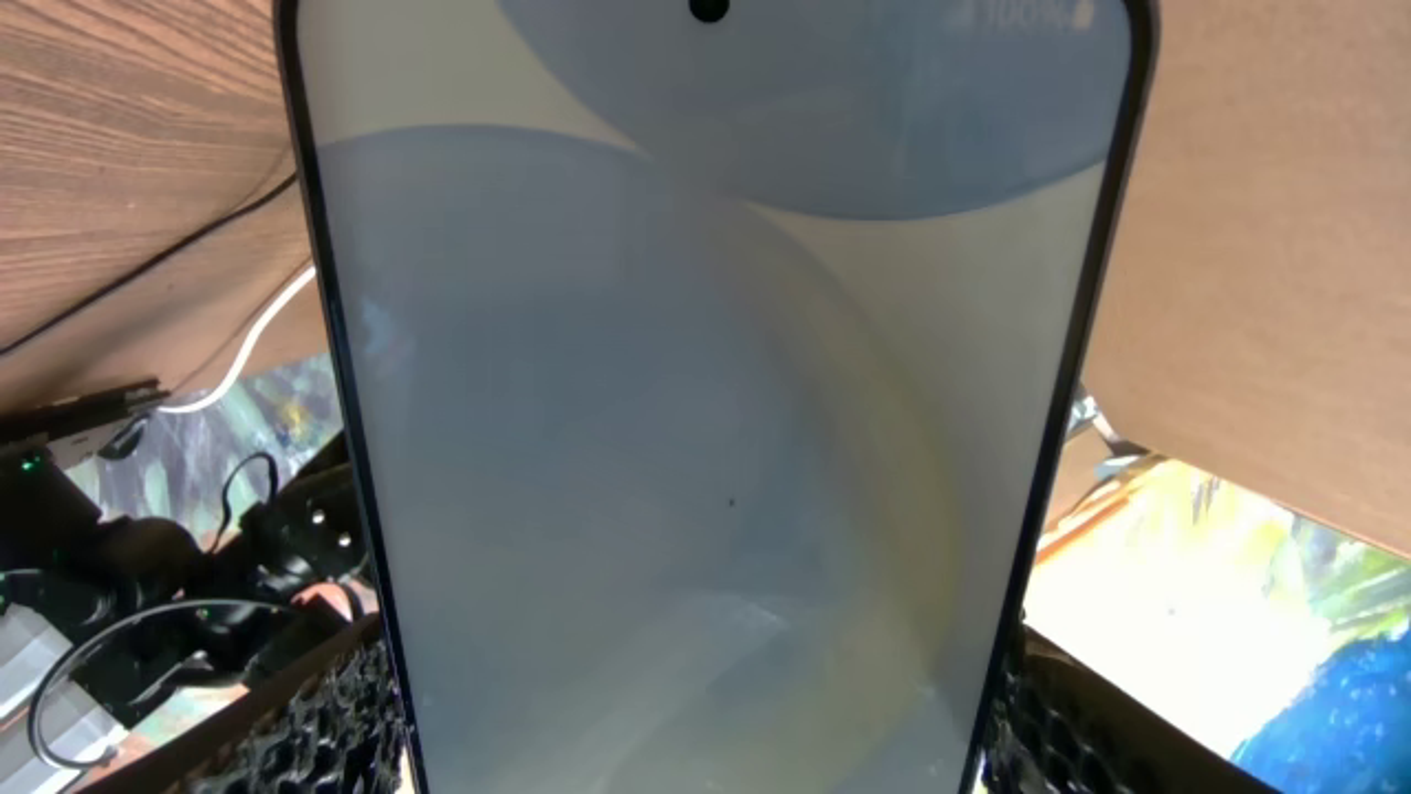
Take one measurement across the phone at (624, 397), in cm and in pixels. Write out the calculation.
True span ≈ 7.6 cm
Edges: (340, 397), (1068, 397)
Span in the image = 1068 - 340 = 728 px
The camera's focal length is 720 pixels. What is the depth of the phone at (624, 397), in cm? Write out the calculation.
Depth = focal length × true span / span in the image = 720 × 7.6 / 728 = 7.5 cm
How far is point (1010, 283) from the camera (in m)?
0.069
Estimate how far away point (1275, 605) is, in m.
1.095
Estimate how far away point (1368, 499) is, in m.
0.560
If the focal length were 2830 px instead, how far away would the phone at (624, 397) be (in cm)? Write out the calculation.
Depth = focal length × true span / span in the image = 2830 × 7.6 / 728 = 29.5 cm
